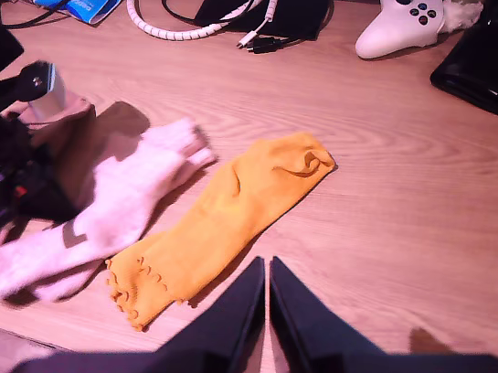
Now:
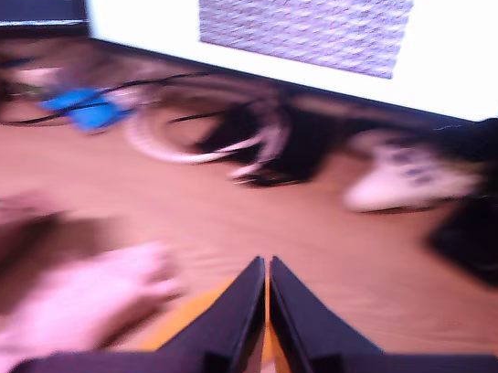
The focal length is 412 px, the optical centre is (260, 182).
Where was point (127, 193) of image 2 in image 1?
[145, 78]
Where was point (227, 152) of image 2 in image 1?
[230, 19]
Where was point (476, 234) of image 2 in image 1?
[482, 62]
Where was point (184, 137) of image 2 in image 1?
[183, 11]
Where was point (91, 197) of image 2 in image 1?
[114, 88]
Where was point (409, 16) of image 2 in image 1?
out of view
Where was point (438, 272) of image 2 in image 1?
[445, 105]
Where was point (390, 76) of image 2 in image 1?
out of view
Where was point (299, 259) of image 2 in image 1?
[315, 114]
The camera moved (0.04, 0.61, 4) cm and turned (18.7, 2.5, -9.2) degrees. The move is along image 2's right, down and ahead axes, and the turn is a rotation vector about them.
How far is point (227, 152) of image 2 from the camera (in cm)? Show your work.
Match in image 1: (230, 19)
Lens distortion: small
Corrected for the turn = (230, 19) rotated by (-18.7, -2.5, 9.2) degrees = (229, 157)
Shift in y = 157 - 152 = 5 px, too small to triangulate
Depth by eye ≈ 57.5 cm
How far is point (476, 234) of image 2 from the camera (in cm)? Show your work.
Match in image 1: (482, 62)
Lens distortion: small
Corrected for the turn = (482, 62) rotated by (-18.7, -2.5, 9.2) degrees = (459, 234)
Shift in x = 459 - 476 = -17 px
Pixels from centre = 459 - 260 = 199 px
Depth = (focal length · move right - pixels from centre · move ahead) / shift = (412 · 0.04 - 199 · 4) / (-17) = (16.48 - 796) / (-17) = -779.52 / (-17) = 45.9 cm
